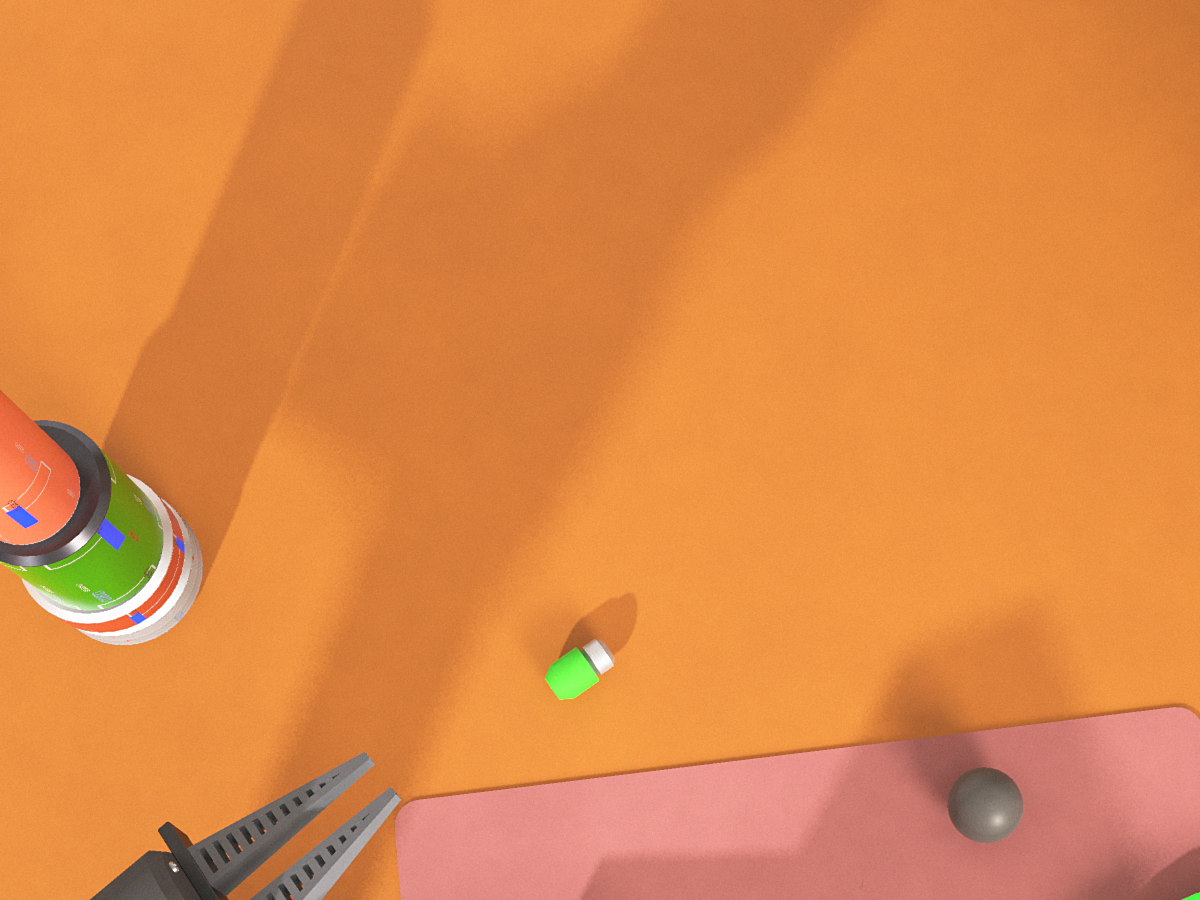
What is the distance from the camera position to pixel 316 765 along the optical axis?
1117mm

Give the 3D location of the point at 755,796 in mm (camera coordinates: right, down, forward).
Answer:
(85, 189, 1100)

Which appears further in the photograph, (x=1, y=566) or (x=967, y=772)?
(x=1, y=566)

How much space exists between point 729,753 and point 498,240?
0.332 meters

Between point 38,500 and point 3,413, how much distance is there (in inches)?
2.89

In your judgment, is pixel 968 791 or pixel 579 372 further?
pixel 579 372

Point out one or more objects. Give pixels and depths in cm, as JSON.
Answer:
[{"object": "plug", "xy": [579, 669], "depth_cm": 110.3}]

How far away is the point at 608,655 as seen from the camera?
3.636 ft

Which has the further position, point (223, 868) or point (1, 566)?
point (1, 566)

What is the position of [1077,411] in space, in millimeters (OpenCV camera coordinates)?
(273, -22, 1156)

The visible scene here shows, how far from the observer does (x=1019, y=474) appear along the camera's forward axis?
1.147m

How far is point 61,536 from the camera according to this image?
0.973m

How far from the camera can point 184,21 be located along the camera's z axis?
1252 millimetres

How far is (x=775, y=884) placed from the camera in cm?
108.6

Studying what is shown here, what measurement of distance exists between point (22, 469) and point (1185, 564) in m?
0.629

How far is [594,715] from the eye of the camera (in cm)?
111.8

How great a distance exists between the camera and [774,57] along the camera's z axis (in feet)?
4.027

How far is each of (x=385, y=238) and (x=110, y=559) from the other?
0.289m
